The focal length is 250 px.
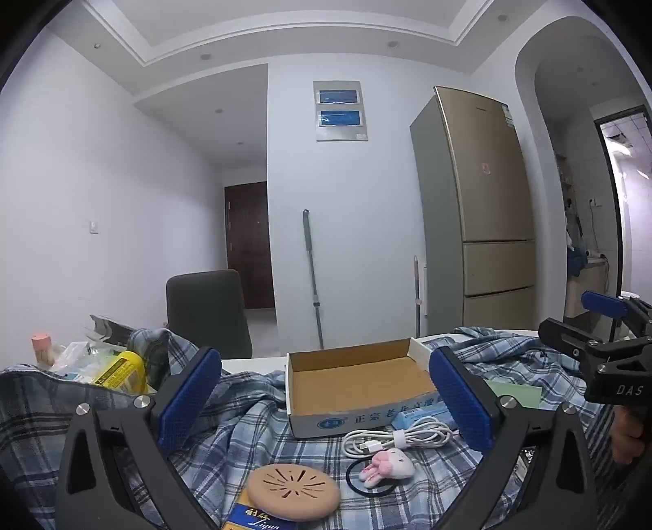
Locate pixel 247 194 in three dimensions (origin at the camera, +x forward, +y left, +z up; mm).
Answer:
(4013, 1345, 1390)

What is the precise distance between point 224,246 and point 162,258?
1898 mm

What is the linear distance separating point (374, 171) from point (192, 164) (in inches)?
100.80

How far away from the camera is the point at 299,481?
0.555 feet

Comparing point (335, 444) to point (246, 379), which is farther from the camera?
point (246, 379)

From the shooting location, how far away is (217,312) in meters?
1.037

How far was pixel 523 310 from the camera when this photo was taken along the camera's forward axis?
41.39 inches

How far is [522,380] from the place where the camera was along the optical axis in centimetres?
29.2

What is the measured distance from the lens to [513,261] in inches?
40.04

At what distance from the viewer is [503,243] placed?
3.303 feet

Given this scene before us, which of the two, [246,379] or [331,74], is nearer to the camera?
[246,379]

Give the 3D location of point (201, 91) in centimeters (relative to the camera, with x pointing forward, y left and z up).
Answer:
(153.8, 108.5, 160.2)

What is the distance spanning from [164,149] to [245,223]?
2.109 metres

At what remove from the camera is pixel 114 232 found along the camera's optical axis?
1.402 m

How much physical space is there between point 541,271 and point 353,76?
1846 millimetres

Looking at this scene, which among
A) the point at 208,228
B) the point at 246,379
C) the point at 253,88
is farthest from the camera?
the point at 208,228

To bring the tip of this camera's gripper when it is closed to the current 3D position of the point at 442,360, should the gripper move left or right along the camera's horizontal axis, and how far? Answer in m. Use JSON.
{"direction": "right", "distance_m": 0.052}

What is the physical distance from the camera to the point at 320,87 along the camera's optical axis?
1379 millimetres

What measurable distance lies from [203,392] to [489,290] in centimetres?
126.7

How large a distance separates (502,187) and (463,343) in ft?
3.256

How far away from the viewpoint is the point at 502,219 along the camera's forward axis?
993 mm

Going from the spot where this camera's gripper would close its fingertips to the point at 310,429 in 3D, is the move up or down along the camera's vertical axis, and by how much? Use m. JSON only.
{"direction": "down", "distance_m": 0.148}

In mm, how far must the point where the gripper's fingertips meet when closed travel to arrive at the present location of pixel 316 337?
1447

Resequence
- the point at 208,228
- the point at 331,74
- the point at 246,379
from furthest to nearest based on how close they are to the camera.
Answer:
1. the point at 208,228
2. the point at 331,74
3. the point at 246,379

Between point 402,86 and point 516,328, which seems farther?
point 402,86

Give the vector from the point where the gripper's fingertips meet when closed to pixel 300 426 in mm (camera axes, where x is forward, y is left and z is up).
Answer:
(125, 29, -143)

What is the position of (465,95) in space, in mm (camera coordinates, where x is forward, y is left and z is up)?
(923, -748, 960)
